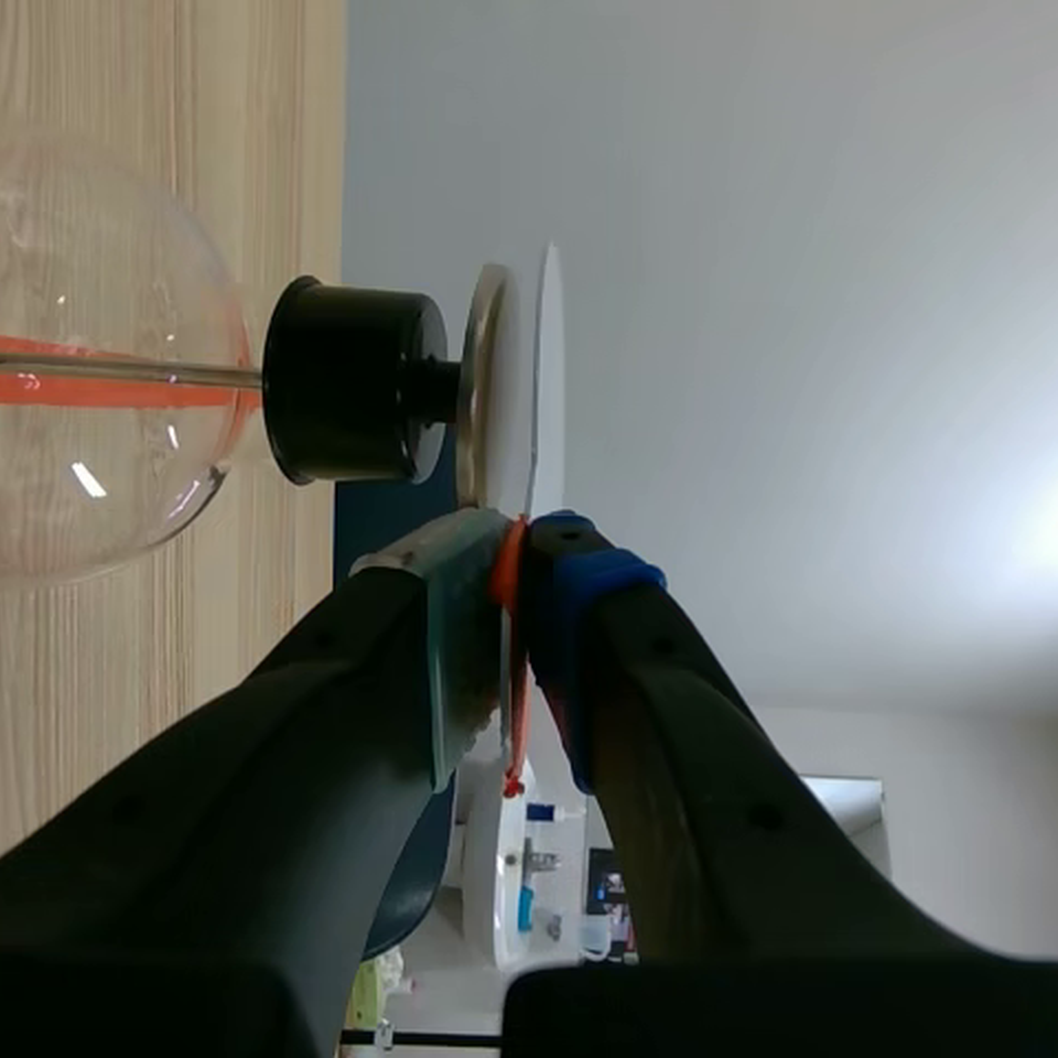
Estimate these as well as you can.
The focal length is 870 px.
For the black stopper, the width is 3.4 cm.
From the metal cap at (483, 393) to the black stopper at (349, 380) it is 2.3 cm.
Looking through the camera, the metal cap is about 15.1 cm away.
